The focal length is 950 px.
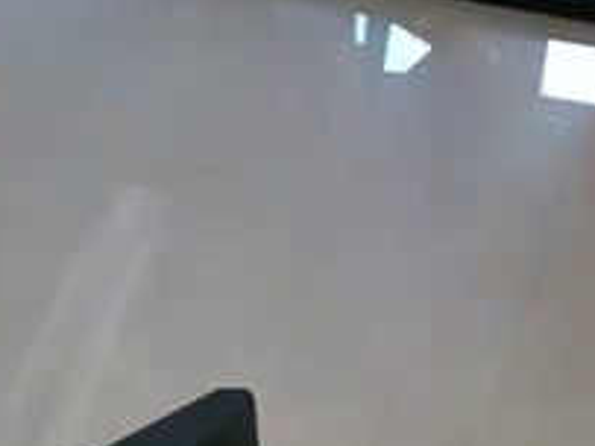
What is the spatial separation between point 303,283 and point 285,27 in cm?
21.5

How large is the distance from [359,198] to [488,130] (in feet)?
0.32

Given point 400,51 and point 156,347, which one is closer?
point 156,347

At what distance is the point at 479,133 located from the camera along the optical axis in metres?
0.49

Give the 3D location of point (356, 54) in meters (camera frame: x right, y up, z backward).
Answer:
(0.035, 0.096, -0.548)

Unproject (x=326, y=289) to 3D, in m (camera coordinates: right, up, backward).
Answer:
(0.013, -0.027, -0.393)

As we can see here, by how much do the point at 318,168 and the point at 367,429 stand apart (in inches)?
6.18

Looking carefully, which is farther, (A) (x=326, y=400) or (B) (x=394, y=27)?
(B) (x=394, y=27)

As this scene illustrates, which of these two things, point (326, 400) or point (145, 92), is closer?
point (326, 400)

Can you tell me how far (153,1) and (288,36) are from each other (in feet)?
0.27

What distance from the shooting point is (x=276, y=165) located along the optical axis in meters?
0.46

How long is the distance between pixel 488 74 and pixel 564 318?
0.659ft

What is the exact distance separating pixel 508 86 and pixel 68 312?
0.28 metres

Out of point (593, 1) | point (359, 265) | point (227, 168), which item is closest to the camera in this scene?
point (359, 265)

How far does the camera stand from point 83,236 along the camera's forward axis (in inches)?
16.02

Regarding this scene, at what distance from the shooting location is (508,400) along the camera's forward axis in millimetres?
351

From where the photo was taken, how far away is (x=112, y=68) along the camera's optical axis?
512 mm

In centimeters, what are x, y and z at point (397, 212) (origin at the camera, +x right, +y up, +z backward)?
(4.7, 0.5, -43.6)

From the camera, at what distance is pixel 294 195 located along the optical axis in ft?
1.44

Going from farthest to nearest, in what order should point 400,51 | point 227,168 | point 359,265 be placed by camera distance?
1. point 400,51
2. point 227,168
3. point 359,265

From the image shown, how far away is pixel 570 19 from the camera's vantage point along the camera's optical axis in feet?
2.01

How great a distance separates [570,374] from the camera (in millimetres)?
364

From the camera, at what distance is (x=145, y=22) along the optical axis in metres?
0.55
